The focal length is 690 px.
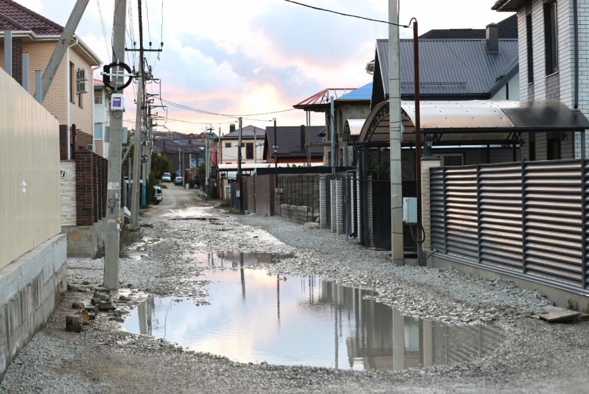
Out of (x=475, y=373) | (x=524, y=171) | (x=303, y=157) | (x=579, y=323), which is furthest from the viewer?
(x=303, y=157)

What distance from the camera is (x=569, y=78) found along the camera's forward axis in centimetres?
1728

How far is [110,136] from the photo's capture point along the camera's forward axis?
1253 centimetres

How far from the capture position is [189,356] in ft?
25.8

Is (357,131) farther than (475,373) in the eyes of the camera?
Yes

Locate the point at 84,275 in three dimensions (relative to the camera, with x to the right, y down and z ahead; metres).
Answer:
(-4.31, 1.61, 14.22)

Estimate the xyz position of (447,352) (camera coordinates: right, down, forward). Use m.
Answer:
(1.78, 1.81, 8.06)

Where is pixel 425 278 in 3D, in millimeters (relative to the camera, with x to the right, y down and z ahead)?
(2575, 1605, 13672)

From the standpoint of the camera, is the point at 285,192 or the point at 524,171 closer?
the point at 524,171

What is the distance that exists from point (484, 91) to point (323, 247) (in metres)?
12.8

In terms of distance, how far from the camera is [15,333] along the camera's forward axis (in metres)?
7.07

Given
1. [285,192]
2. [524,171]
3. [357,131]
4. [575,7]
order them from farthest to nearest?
[285,192] > [357,131] > [575,7] > [524,171]

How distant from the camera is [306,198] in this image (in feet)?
119

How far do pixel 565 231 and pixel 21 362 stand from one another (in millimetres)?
7456

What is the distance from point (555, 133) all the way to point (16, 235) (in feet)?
49.3

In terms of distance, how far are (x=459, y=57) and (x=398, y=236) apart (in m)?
18.2

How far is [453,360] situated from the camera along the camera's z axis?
304 inches

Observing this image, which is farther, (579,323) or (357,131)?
(357,131)

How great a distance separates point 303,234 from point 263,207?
17.1 m

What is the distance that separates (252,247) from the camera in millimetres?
22203

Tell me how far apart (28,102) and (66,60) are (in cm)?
2070

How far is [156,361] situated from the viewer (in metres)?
7.57

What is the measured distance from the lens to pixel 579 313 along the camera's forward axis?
9.16 meters
